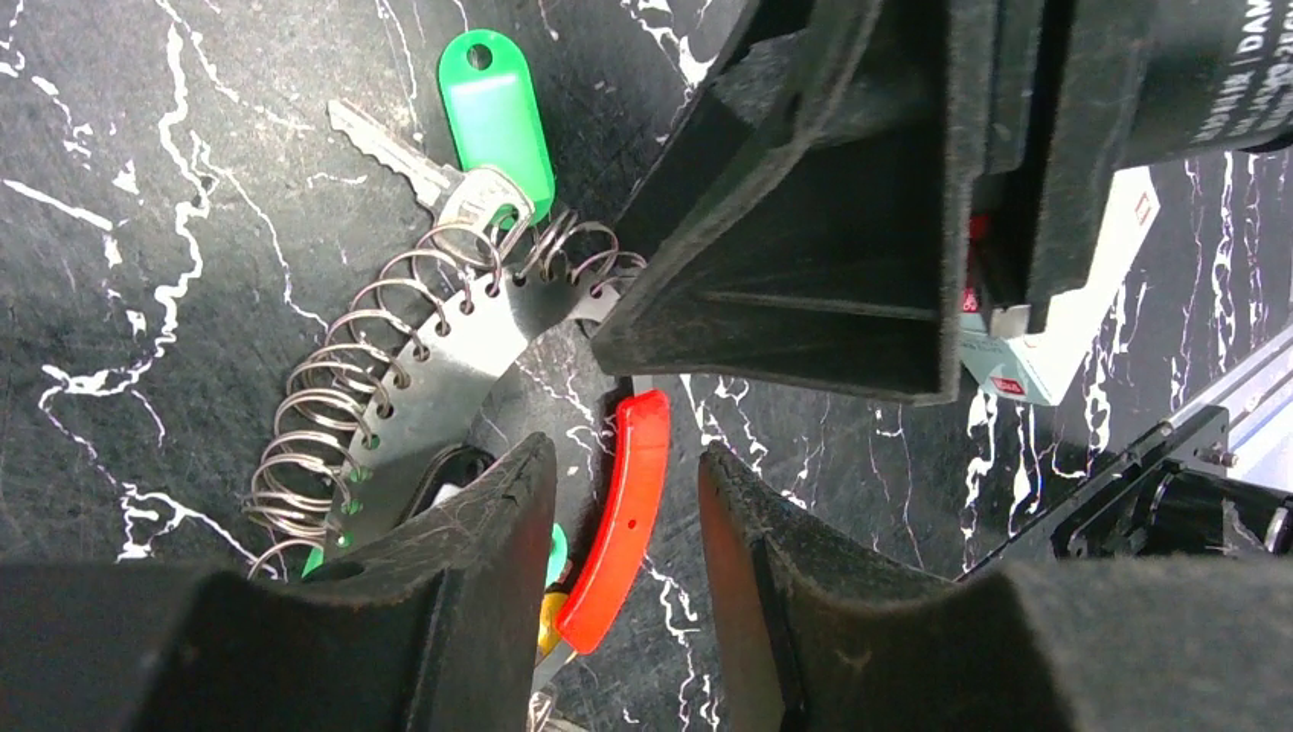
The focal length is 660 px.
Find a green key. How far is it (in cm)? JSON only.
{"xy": [487, 87], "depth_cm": 16.5}
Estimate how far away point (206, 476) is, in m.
0.15
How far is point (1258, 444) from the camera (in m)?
0.50
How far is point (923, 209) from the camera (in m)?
0.12
